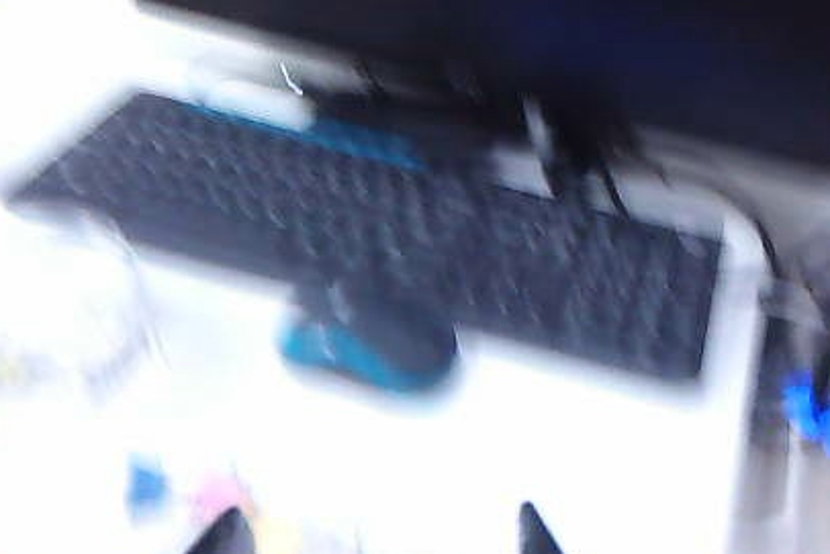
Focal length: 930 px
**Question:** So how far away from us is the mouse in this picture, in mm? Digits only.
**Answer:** 473

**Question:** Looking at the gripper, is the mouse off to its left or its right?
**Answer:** left

